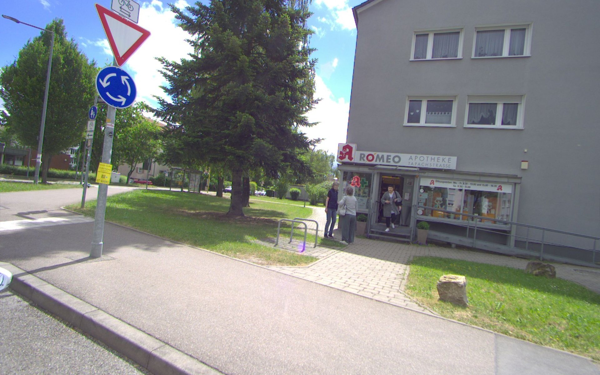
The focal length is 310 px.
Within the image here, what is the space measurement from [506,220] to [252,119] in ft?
29.6

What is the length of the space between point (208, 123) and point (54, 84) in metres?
14.0

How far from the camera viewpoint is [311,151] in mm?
12262

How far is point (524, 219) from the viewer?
11.8m

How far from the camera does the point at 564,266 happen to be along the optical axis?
9.28 m

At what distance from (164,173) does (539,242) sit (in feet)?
230

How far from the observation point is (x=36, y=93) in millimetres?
17785

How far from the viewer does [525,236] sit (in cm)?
1179

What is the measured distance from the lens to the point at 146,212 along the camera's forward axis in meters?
10.5

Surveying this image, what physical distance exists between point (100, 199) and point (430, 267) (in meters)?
12.7

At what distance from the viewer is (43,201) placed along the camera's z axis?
401 inches

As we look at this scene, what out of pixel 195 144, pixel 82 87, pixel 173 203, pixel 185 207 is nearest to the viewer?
pixel 195 144

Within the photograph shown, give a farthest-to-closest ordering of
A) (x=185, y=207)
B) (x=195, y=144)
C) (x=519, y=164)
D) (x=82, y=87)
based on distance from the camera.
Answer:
1. (x=82, y=87)
2. (x=185, y=207)
3. (x=519, y=164)
4. (x=195, y=144)

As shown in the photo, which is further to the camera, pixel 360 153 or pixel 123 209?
pixel 360 153

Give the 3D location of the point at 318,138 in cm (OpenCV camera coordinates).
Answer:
(65, -207, 1154)

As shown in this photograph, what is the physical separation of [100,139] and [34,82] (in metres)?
27.2

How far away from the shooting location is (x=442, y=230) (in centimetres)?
1273

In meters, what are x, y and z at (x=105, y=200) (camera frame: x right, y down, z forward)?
(-8.05, 0.17, 12.66)

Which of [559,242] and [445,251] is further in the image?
[559,242]

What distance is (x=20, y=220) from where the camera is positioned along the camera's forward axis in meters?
6.91

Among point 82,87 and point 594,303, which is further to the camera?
point 82,87

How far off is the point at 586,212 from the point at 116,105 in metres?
14.9

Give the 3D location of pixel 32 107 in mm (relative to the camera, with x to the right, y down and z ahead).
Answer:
(-16244, -5131, 18630)
